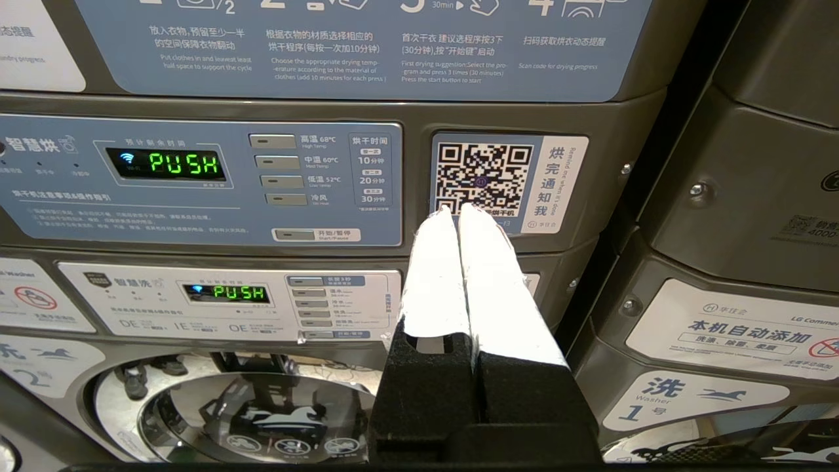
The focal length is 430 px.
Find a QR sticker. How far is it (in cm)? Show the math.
Location: (482, 168)
Edges: (437, 176), (526, 181)
Apparent size = sqrt((526 - 437)^2 + (181 - 176)^2) = 89 px
Actual size: about 6.2 cm
Distance = focal length * actual size / apparent size = 430 * 6.2 / 89 = 30.0 cm
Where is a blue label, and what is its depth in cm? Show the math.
Location: (385, 50)
Edges: (101, 51), (633, 51)
Apparent size = 633 - 101 = 532 px
Actual size: about 28.4 cm
Distance = focal length * actual size / apparent size = 430 * 28.4 / 532 = 23.0 cm
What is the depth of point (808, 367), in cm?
39.4
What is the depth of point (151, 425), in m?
0.607
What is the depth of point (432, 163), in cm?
28.0
